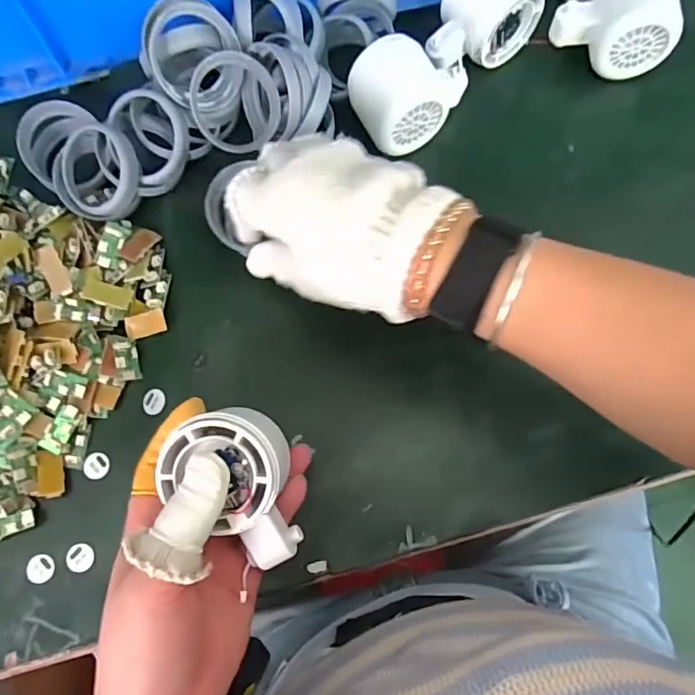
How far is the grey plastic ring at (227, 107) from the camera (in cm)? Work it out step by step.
Edge pixels: (234, 50), (234, 154)
Actual span ≈ 7.2 cm
Span in the image = 154 - 50 = 104 px
Focal length ≈ 530 px
Distance from the camera = focal length × actual span / span in the image = 530 × 7.2 / 104 = 36.7 cm
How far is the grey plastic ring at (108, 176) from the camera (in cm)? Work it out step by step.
Edge pixels: (96, 122), (96, 221)
Actual span ≈ 6.9 cm
Span in the image = 221 - 122 = 99 px
Distance from the camera = focal length × actual span / span in the image = 530 × 6.9 / 99 = 36.9 cm
